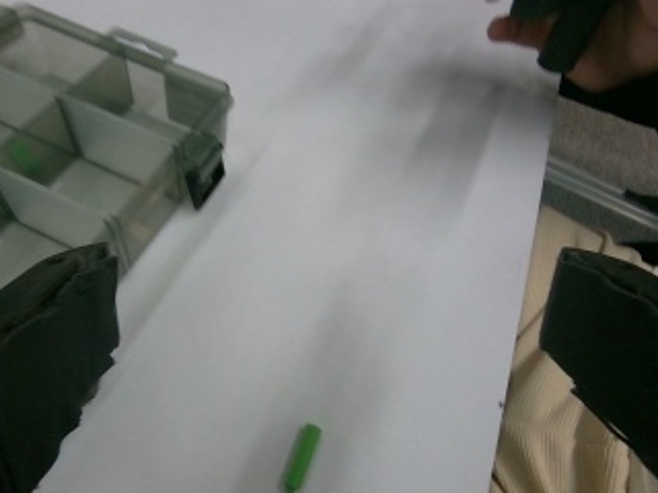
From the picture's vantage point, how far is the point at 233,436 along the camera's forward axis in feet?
0.56

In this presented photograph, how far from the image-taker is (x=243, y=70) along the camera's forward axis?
0.29m

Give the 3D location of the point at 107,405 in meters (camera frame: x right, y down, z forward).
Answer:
(-0.086, 0.062, 0.166)

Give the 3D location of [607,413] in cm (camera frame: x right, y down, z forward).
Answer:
(4.7, 2.8, 7.9)

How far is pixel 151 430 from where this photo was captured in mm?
165

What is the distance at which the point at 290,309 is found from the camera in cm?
20.6

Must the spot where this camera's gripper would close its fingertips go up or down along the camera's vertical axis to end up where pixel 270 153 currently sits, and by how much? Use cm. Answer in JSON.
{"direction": "up", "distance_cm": 6.2}

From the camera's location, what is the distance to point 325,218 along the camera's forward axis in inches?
9.45

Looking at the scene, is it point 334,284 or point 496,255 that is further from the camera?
point 496,255

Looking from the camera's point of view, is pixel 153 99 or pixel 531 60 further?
pixel 531 60

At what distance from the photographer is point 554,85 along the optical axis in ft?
1.17

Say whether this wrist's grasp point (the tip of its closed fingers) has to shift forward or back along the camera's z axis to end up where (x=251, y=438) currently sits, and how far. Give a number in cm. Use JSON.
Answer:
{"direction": "forward", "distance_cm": 5.8}

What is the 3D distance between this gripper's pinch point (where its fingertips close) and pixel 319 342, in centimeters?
9.4

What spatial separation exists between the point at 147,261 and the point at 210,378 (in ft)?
0.21

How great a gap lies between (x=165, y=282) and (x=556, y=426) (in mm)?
239

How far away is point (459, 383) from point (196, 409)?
11.5cm

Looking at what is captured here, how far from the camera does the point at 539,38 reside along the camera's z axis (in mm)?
307

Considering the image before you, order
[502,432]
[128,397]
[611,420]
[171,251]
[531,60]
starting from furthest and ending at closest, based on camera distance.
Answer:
1. [531,60]
2. [502,432]
3. [171,251]
4. [128,397]
5. [611,420]

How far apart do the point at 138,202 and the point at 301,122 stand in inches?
5.13

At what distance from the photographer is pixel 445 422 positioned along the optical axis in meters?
0.19

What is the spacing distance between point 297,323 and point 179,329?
5.2cm

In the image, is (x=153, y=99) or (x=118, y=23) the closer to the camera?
(x=153, y=99)

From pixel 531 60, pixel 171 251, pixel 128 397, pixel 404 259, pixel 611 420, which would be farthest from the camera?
pixel 531 60

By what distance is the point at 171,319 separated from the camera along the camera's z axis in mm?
191

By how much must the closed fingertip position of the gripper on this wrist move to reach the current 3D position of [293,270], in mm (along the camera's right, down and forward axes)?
(-17, 4, 104)

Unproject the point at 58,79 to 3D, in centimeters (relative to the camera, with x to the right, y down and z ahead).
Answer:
(-16.3, -10.1, 25.3)

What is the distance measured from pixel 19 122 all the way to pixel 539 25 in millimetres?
319
